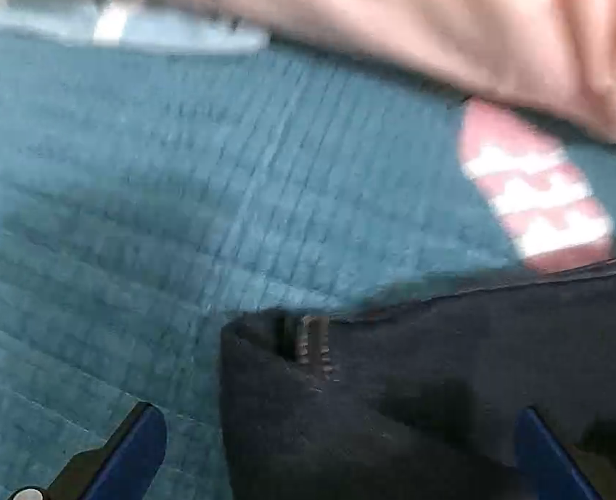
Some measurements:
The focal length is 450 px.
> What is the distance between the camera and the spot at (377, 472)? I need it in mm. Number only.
116
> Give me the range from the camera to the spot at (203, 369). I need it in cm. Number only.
14
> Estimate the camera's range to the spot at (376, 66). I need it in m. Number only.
0.19
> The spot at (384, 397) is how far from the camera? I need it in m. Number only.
0.13
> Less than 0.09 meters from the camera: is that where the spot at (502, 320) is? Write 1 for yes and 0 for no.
0
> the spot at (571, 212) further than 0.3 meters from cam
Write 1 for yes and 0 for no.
0
